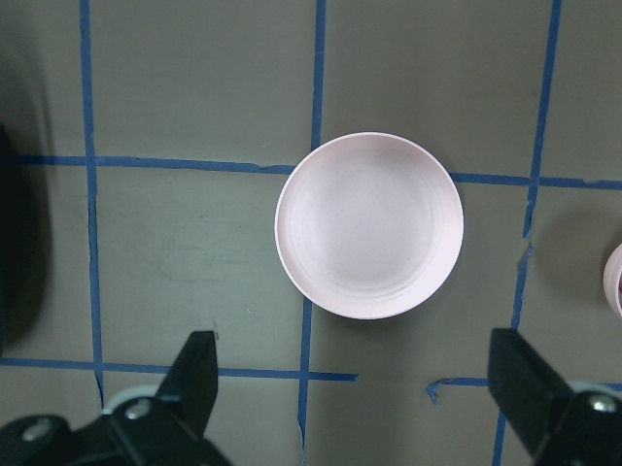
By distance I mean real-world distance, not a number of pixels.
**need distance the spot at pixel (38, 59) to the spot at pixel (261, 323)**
about 366mm

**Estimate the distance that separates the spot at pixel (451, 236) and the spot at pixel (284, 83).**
about 239mm

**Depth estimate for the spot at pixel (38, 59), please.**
about 468mm

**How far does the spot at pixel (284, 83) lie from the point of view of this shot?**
about 477mm

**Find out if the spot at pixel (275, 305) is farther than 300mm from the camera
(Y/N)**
Y

